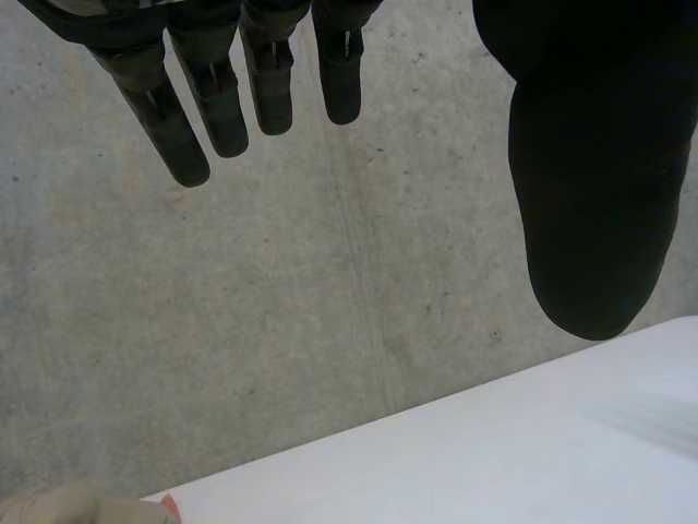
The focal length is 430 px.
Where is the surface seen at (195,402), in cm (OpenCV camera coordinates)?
(-22.5, 20.0, 62.3)

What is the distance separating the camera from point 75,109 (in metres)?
0.59

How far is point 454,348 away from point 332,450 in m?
0.27

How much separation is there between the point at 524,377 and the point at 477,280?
7.19 inches

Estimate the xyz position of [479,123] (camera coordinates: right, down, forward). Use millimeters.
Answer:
(228, -250, 754)

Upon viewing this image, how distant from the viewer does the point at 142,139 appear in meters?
0.61

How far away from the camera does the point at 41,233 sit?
1.896 feet

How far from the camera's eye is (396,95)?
0.72 metres

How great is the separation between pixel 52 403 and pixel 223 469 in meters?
0.25

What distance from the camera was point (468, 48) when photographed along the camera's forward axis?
753 mm

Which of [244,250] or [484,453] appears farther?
[244,250]

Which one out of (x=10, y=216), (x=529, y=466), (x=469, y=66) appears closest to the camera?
(x=529, y=466)

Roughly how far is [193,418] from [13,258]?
327 mm

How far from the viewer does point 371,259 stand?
0.70 meters

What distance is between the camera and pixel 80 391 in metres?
0.58

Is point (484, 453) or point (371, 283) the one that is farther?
point (371, 283)

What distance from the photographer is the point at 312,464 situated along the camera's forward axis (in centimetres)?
58.1

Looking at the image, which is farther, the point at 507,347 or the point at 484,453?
the point at 507,347

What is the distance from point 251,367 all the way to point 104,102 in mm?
436

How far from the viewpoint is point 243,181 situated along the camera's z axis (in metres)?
0.65

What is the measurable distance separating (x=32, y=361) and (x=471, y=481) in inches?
22.79

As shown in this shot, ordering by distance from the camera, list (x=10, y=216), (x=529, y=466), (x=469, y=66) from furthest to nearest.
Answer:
(x=469, y=66)
(x=10, y=216)
(x=529, y=466)

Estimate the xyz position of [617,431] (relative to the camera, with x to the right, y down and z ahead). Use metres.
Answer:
(0.304, 0.189, 0.481)
